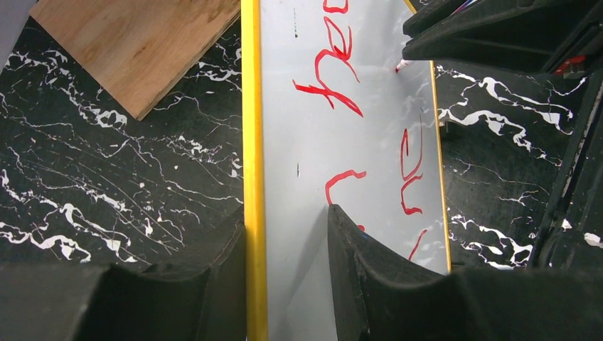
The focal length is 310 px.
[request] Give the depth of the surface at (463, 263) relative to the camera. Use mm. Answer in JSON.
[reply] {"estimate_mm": 335}
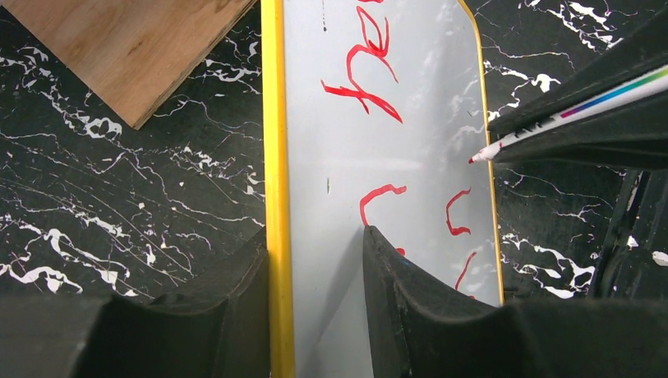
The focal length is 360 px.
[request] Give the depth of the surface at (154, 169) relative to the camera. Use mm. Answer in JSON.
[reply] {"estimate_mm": 370}
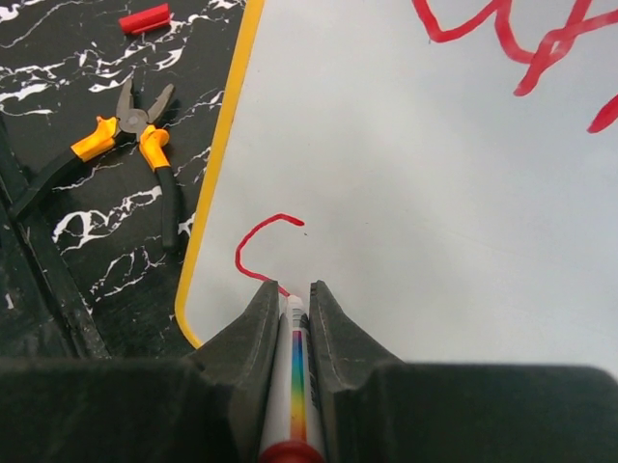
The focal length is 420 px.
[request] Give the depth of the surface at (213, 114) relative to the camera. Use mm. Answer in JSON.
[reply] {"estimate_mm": 312}
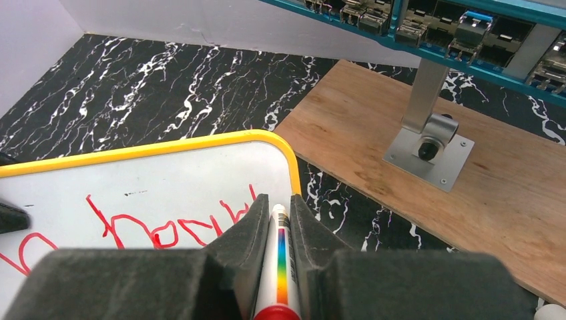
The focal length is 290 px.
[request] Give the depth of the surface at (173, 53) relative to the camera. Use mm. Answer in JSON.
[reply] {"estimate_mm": 643}
